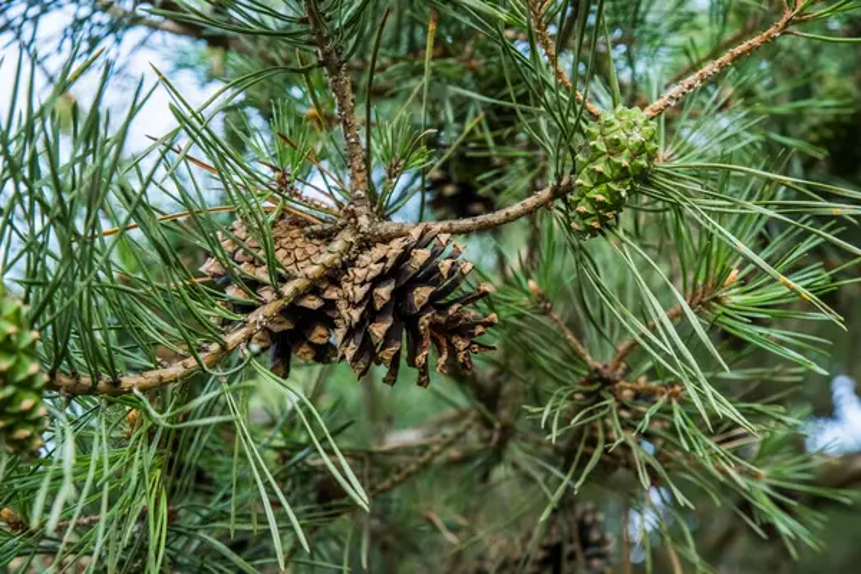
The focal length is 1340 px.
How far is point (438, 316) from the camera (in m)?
0.431
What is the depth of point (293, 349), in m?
0.428
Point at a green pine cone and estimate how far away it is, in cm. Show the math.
Location: (610, 168)
Opposite edges: (580, 236), (637, 108)
Size in pixels = √((637 − 580)² + (236 − 108)²) = 140 px
Actual size ≈ 4.3 cm
Depth = focal length × actual size ÷ size in pixels = 1340 × 4.3 ÷ 140 = 41.2 cm
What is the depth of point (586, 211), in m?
0.417
